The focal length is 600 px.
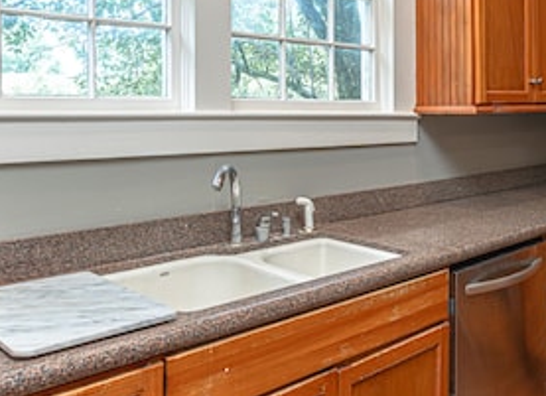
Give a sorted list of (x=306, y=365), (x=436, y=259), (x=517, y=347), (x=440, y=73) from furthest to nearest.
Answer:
(x=440, y=73)
(x=517, y=347)
(x=436, y=259)
(x=306, y=365)

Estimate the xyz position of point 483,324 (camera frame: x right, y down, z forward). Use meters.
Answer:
(0.68, 0.40, 1.90)

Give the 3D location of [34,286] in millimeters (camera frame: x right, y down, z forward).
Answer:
(-543, 197, 1502)

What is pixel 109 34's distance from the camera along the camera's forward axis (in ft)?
5.97

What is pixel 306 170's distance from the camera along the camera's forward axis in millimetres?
2192

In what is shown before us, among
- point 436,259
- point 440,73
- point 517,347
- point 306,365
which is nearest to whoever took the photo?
point 306,365

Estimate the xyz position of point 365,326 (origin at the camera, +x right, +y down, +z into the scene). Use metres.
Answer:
(0.25, 0.32, 1.57)

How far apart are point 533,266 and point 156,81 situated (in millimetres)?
1423

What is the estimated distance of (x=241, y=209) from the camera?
195 cm

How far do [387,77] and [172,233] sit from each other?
1.15 metres

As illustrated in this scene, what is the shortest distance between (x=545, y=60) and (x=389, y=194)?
1.03 m

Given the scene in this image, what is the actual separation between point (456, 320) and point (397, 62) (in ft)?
3.73

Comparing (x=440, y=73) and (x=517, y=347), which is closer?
(x=517, y=347)

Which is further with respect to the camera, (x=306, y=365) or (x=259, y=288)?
(x=259, y=288)

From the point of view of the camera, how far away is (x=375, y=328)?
1.59 metres

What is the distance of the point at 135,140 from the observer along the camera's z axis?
1.76 meters

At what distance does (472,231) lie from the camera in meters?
2.04

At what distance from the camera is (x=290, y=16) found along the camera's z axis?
7.26ft

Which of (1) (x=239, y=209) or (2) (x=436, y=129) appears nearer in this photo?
(1) (x=239, y=209)

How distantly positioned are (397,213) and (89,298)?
1.38m

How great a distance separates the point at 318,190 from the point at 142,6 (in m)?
0.88

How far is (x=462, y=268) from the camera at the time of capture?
1.82 meters

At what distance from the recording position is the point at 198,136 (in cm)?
188
